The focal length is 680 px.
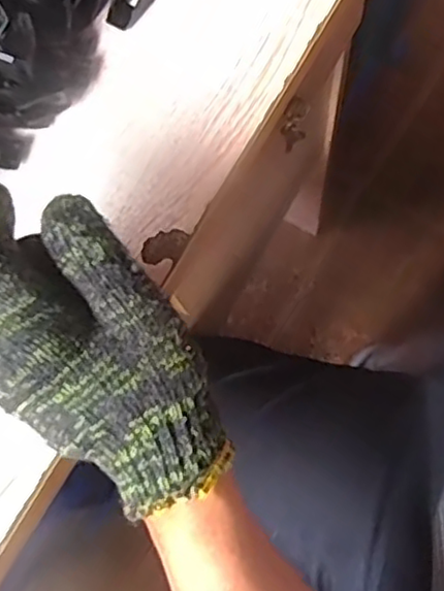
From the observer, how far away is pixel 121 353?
287 mm

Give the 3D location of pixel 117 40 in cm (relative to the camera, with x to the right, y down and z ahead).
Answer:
(-6.2, -15.4, 40.5)

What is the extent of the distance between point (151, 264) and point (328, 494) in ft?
0.806

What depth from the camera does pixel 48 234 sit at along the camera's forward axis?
0.295 meters

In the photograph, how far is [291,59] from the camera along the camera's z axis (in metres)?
0.398

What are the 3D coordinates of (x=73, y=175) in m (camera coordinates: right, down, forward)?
(-0.084, -0.069, 0.390)

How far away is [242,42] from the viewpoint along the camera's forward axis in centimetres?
39.9

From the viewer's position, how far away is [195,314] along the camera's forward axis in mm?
626

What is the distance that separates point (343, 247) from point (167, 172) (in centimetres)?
80.9

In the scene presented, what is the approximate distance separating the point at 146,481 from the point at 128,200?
0.517ft

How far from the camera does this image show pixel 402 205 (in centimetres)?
115.2

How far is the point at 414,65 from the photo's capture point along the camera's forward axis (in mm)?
1078

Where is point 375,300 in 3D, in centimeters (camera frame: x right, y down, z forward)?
(26.6, 0.7, 115.4)

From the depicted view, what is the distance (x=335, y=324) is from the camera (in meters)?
1.147

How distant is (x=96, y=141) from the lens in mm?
394

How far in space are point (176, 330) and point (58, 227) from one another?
0.067m

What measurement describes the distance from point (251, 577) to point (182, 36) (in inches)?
11.79
